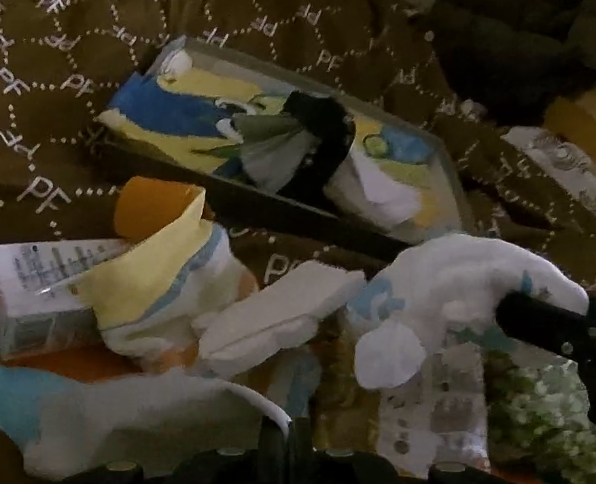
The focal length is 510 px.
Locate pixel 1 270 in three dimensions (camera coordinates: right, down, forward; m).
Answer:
(-0.157, 0.011, 0.238)

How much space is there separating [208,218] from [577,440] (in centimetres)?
32.3

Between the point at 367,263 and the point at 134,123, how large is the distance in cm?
23.8

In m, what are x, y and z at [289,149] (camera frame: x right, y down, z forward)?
(-0.008, -0.082, 0.444)

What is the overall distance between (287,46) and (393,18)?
0.724 ft

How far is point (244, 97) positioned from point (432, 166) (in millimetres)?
245

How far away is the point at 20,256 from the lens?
252 mm

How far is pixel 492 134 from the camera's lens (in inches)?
26.88

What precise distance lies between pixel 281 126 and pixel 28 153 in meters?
0.217

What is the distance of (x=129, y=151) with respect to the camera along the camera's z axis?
1.256 feet

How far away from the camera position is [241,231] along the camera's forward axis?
1.315ft

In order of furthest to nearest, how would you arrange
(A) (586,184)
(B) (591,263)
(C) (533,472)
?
1. (A) (586,184)
2. (B) (591,263)
3. (C) (533,472)

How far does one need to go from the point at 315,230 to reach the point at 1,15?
0.378m

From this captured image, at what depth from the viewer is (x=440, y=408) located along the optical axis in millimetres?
264

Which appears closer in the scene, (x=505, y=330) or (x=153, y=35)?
(x=505, y=330)

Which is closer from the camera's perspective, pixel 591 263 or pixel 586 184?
pixel 591 263

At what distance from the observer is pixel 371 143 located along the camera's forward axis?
617mm

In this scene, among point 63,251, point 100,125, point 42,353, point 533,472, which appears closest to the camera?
point 42,353

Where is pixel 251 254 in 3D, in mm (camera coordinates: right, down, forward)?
(-34, 9, 372)

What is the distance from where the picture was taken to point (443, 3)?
35.83 inches

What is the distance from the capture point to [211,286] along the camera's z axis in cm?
31.0

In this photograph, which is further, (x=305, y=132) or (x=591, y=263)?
(x=591, y=263)

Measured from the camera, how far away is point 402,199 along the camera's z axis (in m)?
0.458
